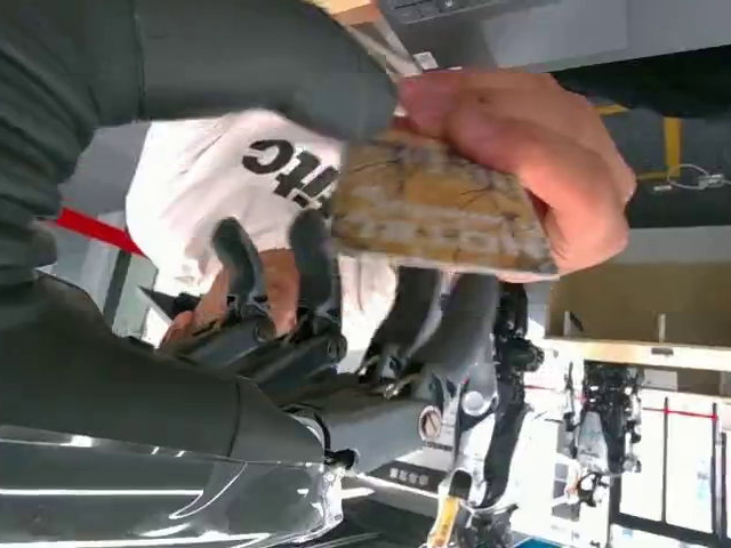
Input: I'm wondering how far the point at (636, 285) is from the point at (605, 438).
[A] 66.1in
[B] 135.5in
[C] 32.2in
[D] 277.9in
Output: [A] 66.1in
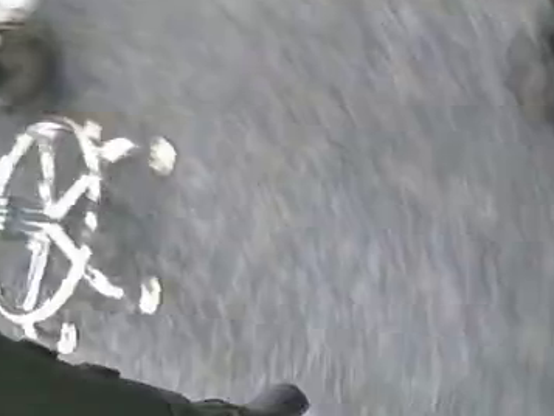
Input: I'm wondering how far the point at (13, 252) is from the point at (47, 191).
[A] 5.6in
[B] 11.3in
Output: [A] 5.6in
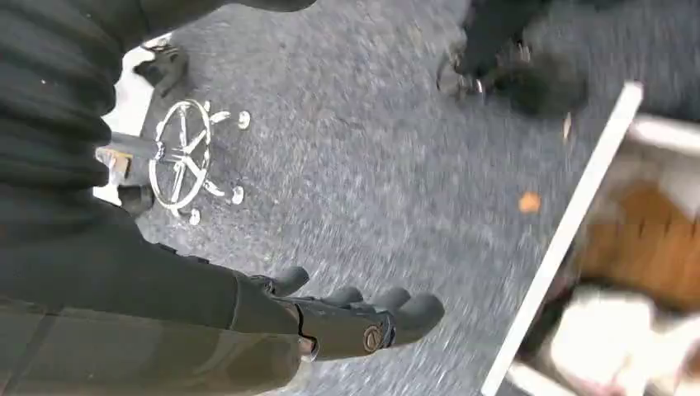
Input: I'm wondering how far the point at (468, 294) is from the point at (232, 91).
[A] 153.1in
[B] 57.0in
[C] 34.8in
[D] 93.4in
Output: [C] 34.8in
